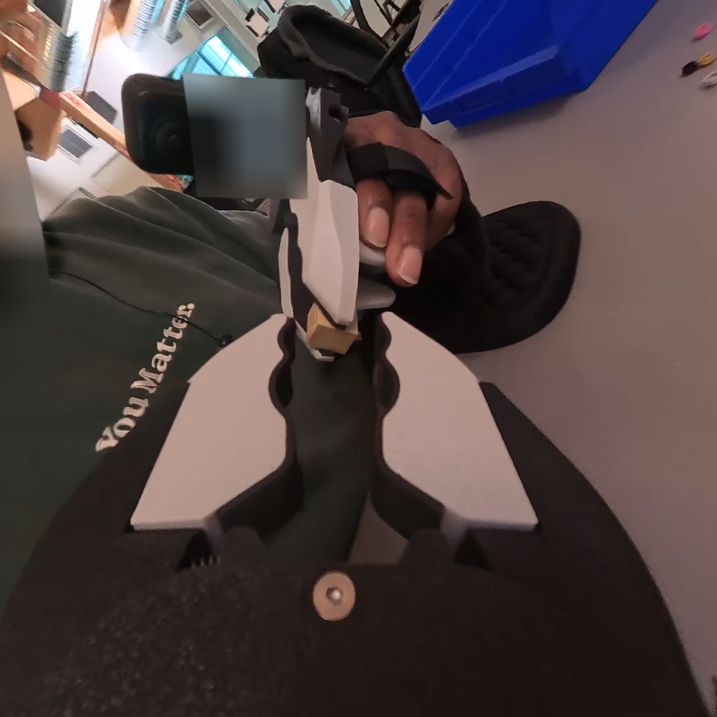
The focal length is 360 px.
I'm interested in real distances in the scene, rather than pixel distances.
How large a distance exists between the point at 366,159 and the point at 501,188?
249mm

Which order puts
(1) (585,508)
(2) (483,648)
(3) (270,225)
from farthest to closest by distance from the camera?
(3) (270,225)
(1) (585,508)
(2) (483,648)

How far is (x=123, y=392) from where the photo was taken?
0.757 feet

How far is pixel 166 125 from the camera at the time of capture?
6.67 inches

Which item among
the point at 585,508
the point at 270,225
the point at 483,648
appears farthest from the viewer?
the point at 270,225

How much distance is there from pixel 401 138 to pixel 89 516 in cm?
20.1

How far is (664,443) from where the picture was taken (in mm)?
166

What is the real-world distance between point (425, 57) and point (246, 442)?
1.807ft

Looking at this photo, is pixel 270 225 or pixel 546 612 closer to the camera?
pixel 546 612

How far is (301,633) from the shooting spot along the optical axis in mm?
47

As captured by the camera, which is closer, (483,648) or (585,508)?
(483,648)

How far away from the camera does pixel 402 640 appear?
4.8 cm

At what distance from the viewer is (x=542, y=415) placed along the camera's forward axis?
0.680 ft

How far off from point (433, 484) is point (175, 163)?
208 millimetres

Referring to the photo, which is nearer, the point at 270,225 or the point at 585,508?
the point at 585,508

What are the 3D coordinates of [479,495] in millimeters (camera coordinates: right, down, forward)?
(22, 25, 70)

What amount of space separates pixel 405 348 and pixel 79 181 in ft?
19.567

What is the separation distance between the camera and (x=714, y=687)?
12.7cm

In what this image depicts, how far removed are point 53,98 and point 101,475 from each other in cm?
581.4

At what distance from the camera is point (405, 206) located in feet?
0.496

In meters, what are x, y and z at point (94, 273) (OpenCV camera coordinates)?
(-0.209, -0.068, 0.268)

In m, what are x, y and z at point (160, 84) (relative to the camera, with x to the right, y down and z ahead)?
(-0.095, -0.131, 0.160)

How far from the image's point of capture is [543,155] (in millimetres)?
324
